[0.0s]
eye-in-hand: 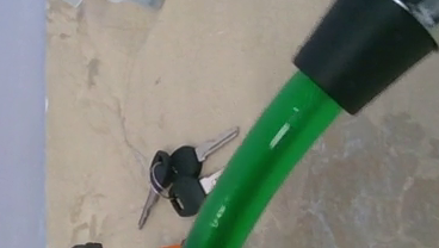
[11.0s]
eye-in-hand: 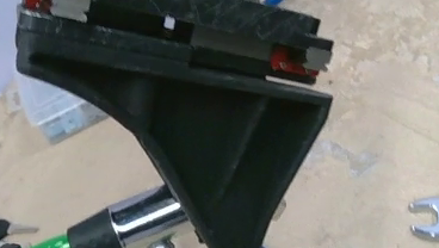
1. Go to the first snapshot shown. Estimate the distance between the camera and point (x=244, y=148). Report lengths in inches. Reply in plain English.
Point (x=244, y=148) appears at a camera distance of 4.2 inches.
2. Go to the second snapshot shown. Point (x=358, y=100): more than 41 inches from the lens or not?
No.
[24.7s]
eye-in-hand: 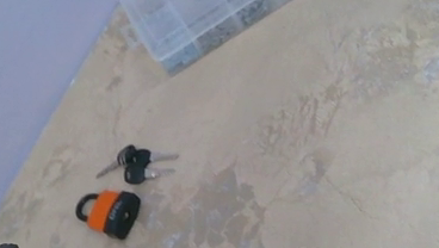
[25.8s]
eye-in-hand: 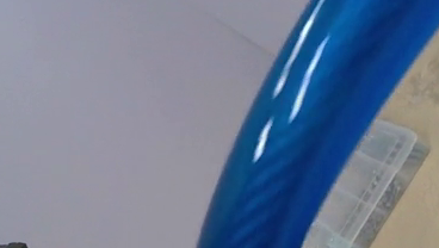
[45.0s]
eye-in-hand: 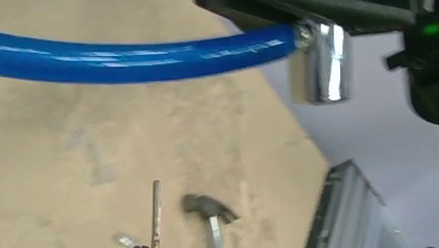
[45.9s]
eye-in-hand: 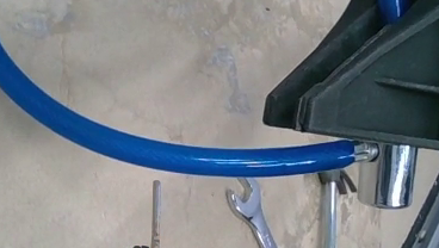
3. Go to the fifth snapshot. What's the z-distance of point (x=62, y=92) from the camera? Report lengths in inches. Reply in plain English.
The camera's distance to point (x=62, y=92) comes out to 17.6 inches.
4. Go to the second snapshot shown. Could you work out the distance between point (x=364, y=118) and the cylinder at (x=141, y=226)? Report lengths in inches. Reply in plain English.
Measured point to point, point (x=364, y=118) and the cylinder at (x=141, y=226) are 11.8 inches apart.
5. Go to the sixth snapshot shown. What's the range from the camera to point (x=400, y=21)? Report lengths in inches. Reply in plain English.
The estimated depth of point (x=400, y=21) from the camera is 8.6 inches.
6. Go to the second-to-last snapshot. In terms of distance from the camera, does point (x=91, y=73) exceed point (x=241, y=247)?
No.
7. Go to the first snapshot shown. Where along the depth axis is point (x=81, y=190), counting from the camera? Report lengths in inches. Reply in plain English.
The z-distance from the camera to point (x=81, y=190) is 14.8 inches.
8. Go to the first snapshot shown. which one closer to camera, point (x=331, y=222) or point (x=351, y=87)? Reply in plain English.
Measured from the camera, the closer of point (x=331, y=222) and point (x=351, y=87) is point (x=351, y=87).
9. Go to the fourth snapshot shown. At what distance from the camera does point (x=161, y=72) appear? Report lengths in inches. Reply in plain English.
The estimated depth of point (x=161, y=72) from the camera is 31.7 inches.
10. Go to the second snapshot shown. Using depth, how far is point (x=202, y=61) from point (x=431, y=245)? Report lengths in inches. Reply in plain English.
As the crow flies, point (x=202, y=61) to point (x=431, y=245) is 10.0 inches.
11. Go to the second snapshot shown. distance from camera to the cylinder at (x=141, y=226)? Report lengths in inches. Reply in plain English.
The range from the camera to the cylinder at (x=141, y=226) is 7.5 inches.
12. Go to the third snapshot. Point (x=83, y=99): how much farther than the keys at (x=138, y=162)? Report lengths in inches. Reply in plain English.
How much farther point (x=83, y=99) is than the keys at (x=138, y=162) from the camera: 4.0 inches.
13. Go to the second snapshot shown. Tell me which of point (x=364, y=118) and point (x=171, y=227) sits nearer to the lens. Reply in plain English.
When point (x=364, y=118) and point (x=171, y=227) are compared by distance to the camera, the closer is point (x=171, y=227).
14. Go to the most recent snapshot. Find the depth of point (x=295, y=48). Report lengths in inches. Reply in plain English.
The camera's distance to point (x=295, y=48) comes out to 19.3 inches.
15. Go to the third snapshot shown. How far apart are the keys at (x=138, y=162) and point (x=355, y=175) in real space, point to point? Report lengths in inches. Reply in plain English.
The keys at (x=138, y=162) and point (x=355, y=175) are 8.6 inches apart.
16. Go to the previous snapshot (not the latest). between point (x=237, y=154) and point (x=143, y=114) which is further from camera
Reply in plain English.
Depth comparison of point (x=237, y=154) and point (x=143, y=114): the farther is point (x=237, y=154).
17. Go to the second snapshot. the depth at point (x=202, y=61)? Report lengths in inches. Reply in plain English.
The photo places point (x=202, y=61) at a depth of 6.3 inches.
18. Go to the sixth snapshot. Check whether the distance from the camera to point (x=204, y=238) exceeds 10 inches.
Yes.
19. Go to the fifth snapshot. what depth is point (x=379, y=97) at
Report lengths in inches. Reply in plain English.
Seen from the camera, point (x=379, y=97) lies at a depth of 29.8 inches.
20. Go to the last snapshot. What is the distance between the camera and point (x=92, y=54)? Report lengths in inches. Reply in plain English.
Measured from the camera, point (x=92, y=54) is 12.3 inches away.
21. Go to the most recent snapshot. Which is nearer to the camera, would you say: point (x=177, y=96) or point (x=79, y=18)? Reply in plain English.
Of point (x=177, y=96) and point (x=79, y=18), the one in front from the camera's view is point (x=79, y=18).
